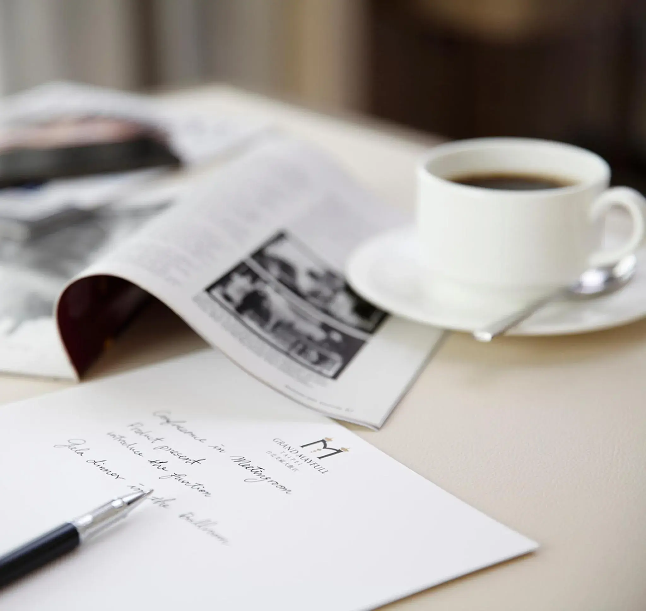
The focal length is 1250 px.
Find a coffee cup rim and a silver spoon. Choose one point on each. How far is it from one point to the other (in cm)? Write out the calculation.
Coffee cup rim: pixel (512, 143), depth: about 56.9 cm
Silver spoon: pixel (573, 291), depth: about 53.4 cm
Offset across the image: about 7.0 cm
Depth offset = 56.9 - 53.4 = 3.5 cm
Straight-line distance = sqrt(offset across the image^2 + depth offset^2) = sqrt(7.0^2 + 3.5^2) = 7.8 cm
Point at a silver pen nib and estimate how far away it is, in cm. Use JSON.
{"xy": [108, 514], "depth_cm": 40.6}
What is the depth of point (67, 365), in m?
0.493
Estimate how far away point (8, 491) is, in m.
0.423
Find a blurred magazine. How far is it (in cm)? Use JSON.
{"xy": [263, 282], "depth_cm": 53.5}
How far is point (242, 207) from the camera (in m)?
0.567
